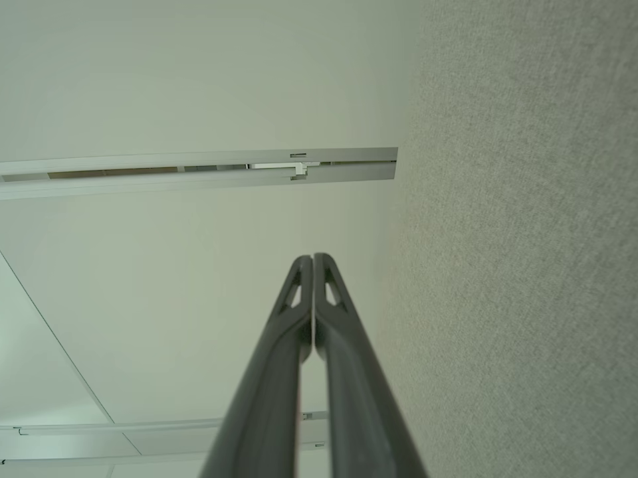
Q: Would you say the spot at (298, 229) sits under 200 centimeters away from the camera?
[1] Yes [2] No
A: [1] Yes
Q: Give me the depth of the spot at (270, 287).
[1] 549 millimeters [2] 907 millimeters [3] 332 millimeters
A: [2] 907 millimeters
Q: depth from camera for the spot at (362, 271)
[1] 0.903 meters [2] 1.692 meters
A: [1] 0.903 meters
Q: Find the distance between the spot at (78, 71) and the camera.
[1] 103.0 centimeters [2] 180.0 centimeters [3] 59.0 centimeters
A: [3] 59.0 centimeters
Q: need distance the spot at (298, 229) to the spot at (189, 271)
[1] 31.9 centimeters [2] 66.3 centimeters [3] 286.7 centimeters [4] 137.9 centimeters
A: [1] 31.9 centimeters
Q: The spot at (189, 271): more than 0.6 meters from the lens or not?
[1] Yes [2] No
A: [1] Yes
